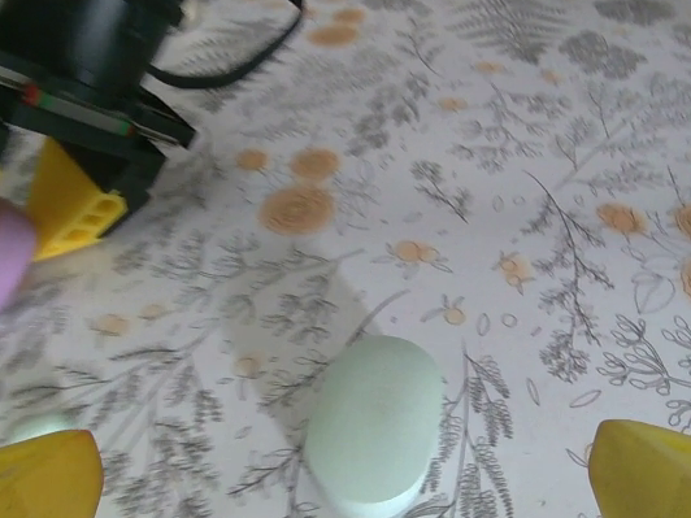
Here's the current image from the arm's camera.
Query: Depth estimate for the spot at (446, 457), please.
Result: 0.17 meters
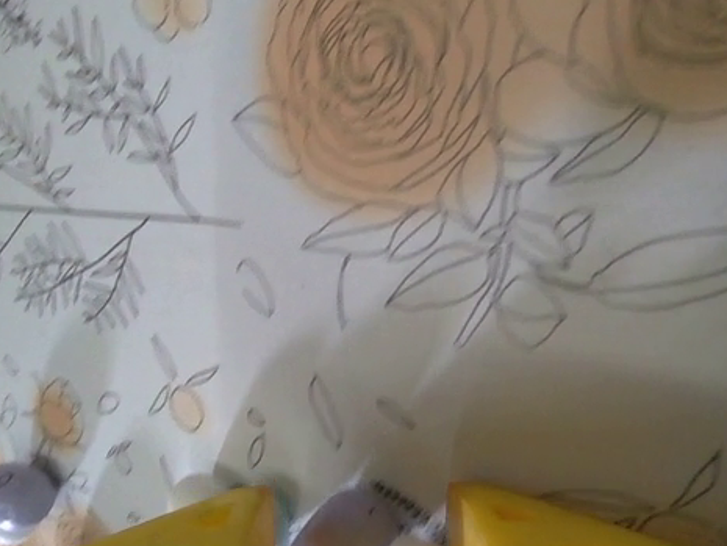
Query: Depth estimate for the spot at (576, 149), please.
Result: 0.08 meters
